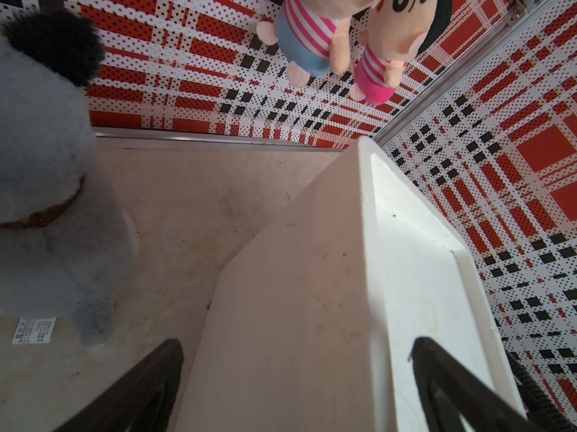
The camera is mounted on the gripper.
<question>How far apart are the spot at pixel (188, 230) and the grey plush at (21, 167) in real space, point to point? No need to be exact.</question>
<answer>0.23 m</answer>
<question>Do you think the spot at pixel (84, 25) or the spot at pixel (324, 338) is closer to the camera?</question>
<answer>the spot at pixel (324, 338)</answer>
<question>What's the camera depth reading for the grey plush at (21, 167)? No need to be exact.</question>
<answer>0.14 m</answer>
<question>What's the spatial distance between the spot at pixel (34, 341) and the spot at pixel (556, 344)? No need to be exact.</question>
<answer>0.92 m</answer>
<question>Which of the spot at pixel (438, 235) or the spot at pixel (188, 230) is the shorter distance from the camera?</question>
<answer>the spot at pixel (438, 235)</answer>
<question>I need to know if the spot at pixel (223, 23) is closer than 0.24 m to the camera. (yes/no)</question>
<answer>no</answer>
